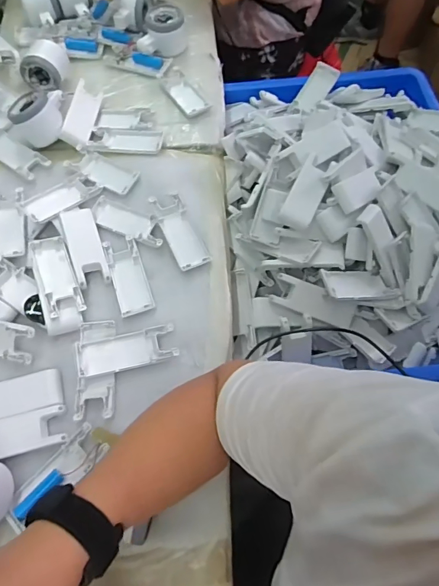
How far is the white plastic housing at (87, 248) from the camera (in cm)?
53.6
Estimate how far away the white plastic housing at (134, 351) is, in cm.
48.0
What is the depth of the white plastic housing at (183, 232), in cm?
54.3
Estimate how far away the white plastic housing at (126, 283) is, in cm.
52.8
